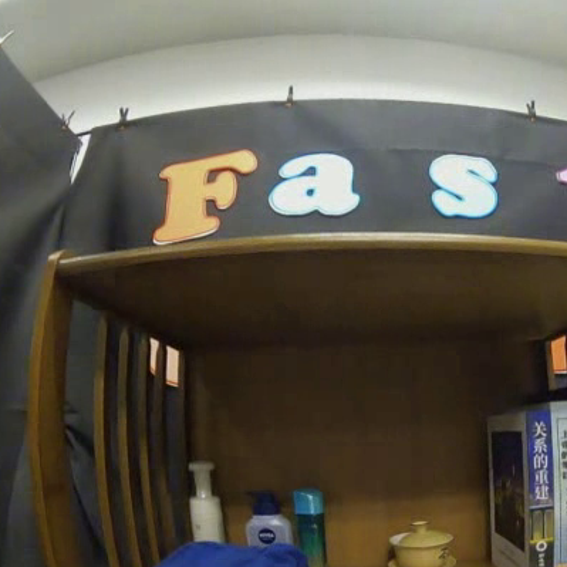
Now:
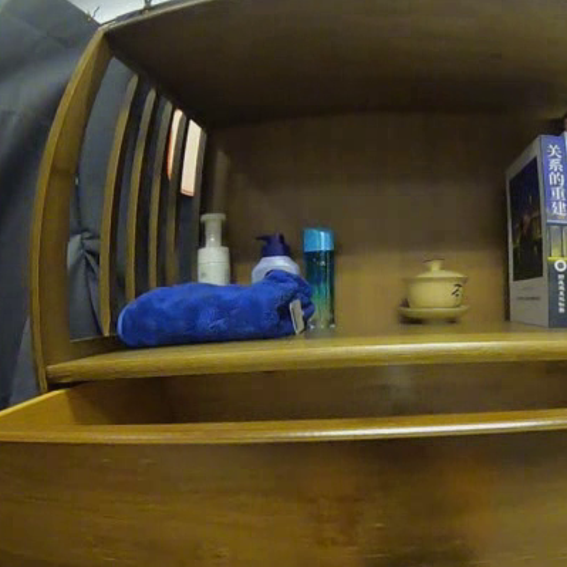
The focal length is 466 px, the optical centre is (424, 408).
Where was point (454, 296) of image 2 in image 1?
[440, 559]
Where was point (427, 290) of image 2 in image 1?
[415, 556]
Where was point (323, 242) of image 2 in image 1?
[312, 505]
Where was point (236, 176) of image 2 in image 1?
[218, 412]
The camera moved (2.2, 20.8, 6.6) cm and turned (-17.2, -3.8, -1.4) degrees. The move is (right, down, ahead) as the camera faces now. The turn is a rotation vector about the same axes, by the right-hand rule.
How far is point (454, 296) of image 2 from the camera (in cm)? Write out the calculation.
In image 1: (440, 559)
Lens distortion: too large to triangulate
Depth ≈ 58.6 cm
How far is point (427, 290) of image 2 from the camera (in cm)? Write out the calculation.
In image 1: (415, 556)
Lens distortion: too large to triangulate
Depth ≈ 57.7 cm
